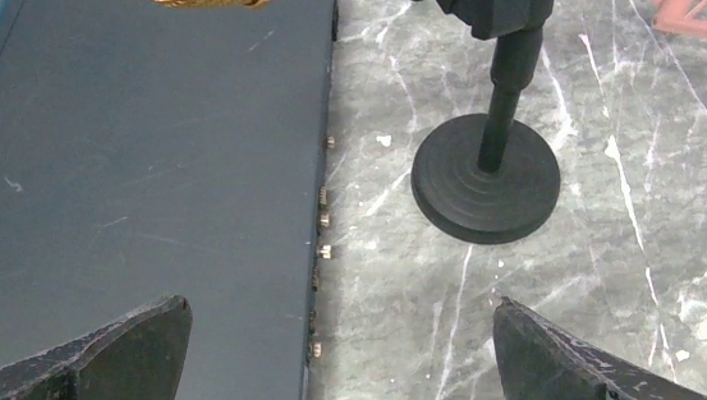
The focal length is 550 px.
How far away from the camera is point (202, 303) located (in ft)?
1.11

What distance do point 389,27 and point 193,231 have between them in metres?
0.27

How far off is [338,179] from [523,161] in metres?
0.14

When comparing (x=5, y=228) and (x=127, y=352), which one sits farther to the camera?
(x=5, y=228)

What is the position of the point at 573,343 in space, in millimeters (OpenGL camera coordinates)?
(43, -28, -106)

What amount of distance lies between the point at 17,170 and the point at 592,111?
0.44 metres

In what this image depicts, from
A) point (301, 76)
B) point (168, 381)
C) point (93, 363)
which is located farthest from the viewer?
point (301, 76)

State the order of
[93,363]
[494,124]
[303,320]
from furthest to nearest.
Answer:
1. [494,124]
2. [303,320]
3. [93,363]

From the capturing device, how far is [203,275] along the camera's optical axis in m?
0.35

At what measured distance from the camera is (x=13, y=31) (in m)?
0.47

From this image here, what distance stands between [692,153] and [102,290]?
0.44 metres

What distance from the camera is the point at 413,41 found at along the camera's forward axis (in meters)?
0.50

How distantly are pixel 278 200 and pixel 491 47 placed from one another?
248 millimetres

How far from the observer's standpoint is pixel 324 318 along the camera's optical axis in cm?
37.2

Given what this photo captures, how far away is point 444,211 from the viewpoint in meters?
0.39

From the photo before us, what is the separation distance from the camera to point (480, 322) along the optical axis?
0.36 meters

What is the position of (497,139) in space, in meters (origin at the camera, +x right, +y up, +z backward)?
(0.097, 0.040, -0.371)

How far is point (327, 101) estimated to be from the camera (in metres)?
0.43

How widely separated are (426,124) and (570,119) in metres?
0.12

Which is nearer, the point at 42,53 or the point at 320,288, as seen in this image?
the point at 320,288

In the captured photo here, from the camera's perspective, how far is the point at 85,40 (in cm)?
46.3

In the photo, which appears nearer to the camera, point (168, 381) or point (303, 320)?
point (168, 381)

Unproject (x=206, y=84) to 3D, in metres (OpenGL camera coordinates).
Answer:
(-0.112, 0.087, -0.429)
